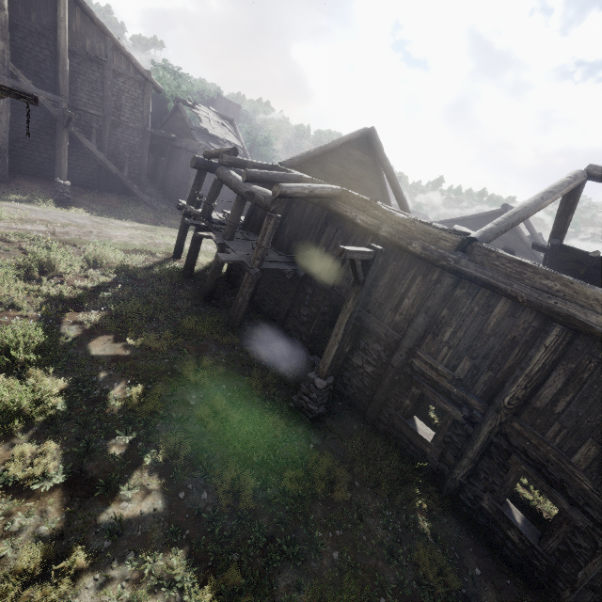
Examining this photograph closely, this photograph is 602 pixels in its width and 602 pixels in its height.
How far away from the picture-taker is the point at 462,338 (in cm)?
707

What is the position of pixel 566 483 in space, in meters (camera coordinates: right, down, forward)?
(4.93, 3.38, 5.58)

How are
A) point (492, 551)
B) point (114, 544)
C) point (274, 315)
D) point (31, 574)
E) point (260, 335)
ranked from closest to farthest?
point (31, 574) → point (114, 544) → point (492, 551) → point (260, 335) → point (274, 315)

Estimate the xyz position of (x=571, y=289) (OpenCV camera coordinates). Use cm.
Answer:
(512, -22, 570)

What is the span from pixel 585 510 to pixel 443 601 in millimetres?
3022

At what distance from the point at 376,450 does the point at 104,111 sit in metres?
24.9

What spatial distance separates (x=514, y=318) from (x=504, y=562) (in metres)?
4.98

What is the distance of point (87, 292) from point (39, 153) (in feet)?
49.2

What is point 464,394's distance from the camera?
6.98 m

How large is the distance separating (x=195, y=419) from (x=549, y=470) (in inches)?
285

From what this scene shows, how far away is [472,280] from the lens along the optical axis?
6953 mm

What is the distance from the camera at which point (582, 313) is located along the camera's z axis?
5535 mm

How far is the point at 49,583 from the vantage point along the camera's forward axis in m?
3.85

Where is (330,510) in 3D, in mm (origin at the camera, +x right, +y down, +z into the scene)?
(586, 4139, 5953)

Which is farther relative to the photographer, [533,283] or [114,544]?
[533,283]

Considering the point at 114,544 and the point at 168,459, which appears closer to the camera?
the point at 114,544

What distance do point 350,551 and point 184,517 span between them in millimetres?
2917

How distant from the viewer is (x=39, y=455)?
514cm

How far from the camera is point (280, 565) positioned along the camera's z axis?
4.84 meters

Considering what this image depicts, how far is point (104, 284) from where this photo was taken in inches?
423

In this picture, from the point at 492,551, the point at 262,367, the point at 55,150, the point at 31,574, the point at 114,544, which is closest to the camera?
the point at 31,574

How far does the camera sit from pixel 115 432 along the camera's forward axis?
599 centimetres

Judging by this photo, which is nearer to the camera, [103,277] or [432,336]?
[432,336]
